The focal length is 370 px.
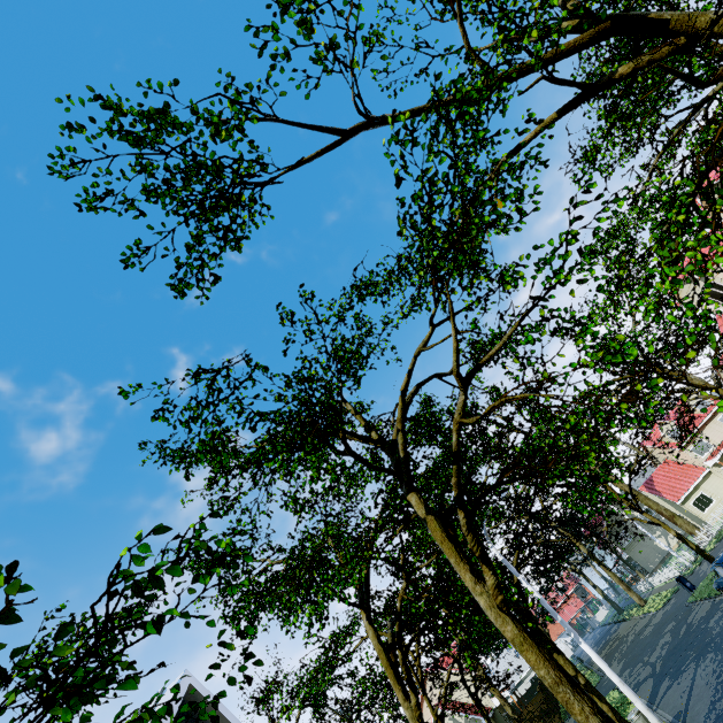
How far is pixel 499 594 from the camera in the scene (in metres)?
7.65

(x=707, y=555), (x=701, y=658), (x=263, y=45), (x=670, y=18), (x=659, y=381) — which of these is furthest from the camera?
(x=707, y=555)

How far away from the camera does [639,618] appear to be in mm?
35259

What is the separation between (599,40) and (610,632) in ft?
198

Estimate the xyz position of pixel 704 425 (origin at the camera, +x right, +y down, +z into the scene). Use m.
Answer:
(39.34, 7.41, 41.99)

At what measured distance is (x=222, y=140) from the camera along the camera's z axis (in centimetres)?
624

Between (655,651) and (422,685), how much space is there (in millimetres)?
14160

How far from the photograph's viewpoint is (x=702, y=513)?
38.5 m

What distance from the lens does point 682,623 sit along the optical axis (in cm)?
2164

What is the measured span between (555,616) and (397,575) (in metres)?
6.71

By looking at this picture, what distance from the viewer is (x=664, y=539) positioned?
170 ft

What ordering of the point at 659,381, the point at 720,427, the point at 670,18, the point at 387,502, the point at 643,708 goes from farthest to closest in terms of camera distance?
the point at 720,427, the point at 643,708, the point at 387,502, the point at 670,18, the point at 659,381

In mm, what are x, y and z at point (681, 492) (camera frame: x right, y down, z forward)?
(34798, 14272, 39855)

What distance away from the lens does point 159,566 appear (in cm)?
139

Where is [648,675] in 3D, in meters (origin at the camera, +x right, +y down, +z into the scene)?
(15.34, 16.74, 19.59)

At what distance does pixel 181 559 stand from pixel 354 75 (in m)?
7.99

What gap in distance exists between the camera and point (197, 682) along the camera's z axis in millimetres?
5700

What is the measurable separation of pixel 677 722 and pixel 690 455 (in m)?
38.0

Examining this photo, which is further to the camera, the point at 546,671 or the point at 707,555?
the point at 707,555

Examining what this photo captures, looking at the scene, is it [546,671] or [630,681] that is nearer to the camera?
[546,671]

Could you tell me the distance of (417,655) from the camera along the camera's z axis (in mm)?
21599

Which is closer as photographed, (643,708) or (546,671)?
(546,671)

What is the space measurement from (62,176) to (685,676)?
26.9 m
